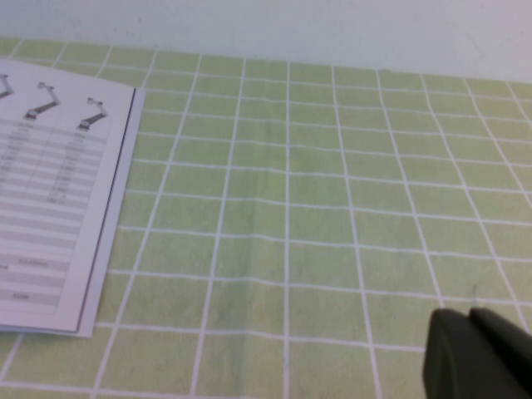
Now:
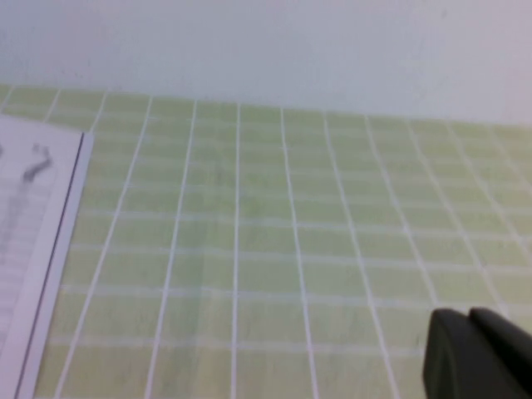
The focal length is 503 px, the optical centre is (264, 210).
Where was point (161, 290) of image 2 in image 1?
[214, 233]
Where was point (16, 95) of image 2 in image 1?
[71, 53]
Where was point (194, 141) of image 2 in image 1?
[243, 98]
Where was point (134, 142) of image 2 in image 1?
[185, 98]
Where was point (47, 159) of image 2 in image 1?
[102, 111]
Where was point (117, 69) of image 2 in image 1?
[168, 28]
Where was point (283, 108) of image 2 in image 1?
[333, 68]
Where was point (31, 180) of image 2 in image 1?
[86, 131]
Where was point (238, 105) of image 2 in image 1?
[288, 64]
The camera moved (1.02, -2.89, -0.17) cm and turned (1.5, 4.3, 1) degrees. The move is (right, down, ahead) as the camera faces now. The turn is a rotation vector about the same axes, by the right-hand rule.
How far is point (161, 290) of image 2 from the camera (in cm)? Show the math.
In image 1: (214, 233)
Lens distortion: small
Corrected for the turn = (214, 233) rotated by (-1.5, -4.3, -1) degrees = (176, 248)
Shift in y = 248 − 290 = -42 px
Pixels from centre = 248 − 210 = 38 px
Depth = (focal length × move down − pixels from centre × move ahead) ÷ shift = (503 × (-2.89) − 38 × (-0.17)) ÷ (-42) = (-1453.67 − (-6.46)) ÷ (-42) = -1447.21 ÷ (-42) = 34.5 cm
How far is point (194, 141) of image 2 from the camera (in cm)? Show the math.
In image 1: (243, 98)
Lens distortion: small
Corrected for the turn = (243, 98) rotated by (-1.5, -4.3, -1) degrees = (203, 112)
Shift in y = 112 − 141 = -29 px
Pixels from centre = 112 − 210 = -98 px
Depth = (focal length × move down − pixels from centre × move ahead) ÷ shift = (503 × (-2.89) − (-98) × (-0.17)) ÷ (-29) = (-1453.67 − 16.66) ÷ (-29) = -1470.33 ÷ (-29) = 50.7 cm
